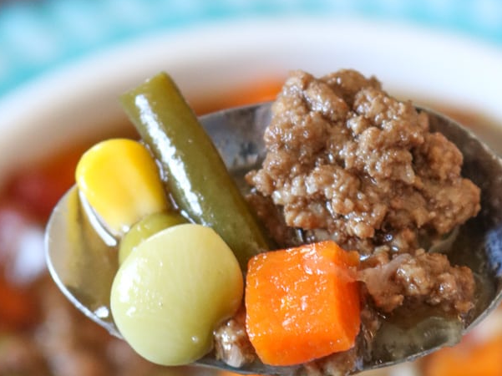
direct distance the diced carrot near column 301, row 302–the yellow corn kernel near column 120, row 183 (inches) = 1
the diced carrot near column 301, row 302 distance from lens (inches) = 6
the lima bean near column 174, row 292 depth (inches) = 6
the cooked green bean near column 193, row 165 observed depth (inches) = 6
